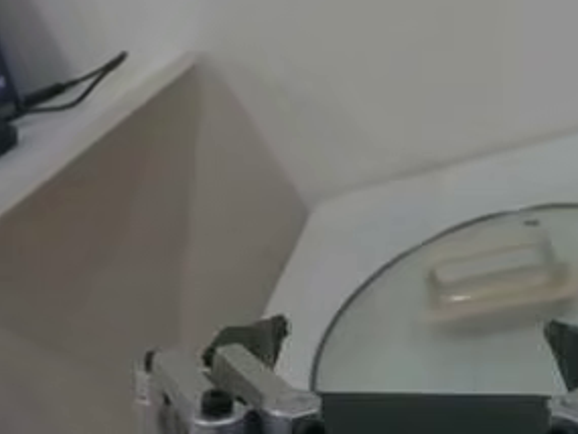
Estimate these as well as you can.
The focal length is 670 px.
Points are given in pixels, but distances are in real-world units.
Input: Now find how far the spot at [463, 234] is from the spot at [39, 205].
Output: The vector from the spot at [39, 205] to the spot at [463, 234] has a length of 21.6 inches.
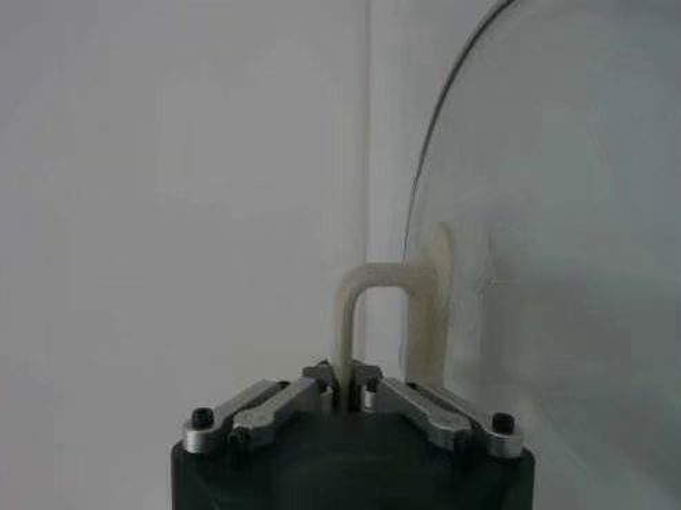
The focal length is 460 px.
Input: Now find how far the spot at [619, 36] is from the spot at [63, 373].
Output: The vector from the spot at [63, 373] to the spot at [619, 36] has a length of 20.8 inches.
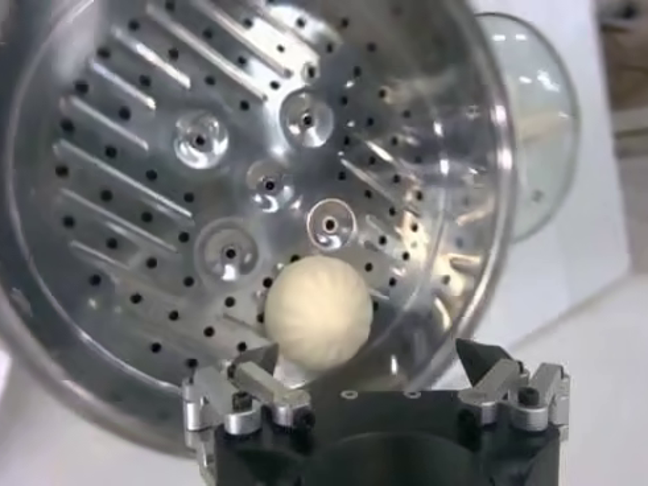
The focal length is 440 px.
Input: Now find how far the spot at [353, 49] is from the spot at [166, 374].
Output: The vector from the spot at [166, 374] to the spot at [353, 49] has a length of 9.9 inches.
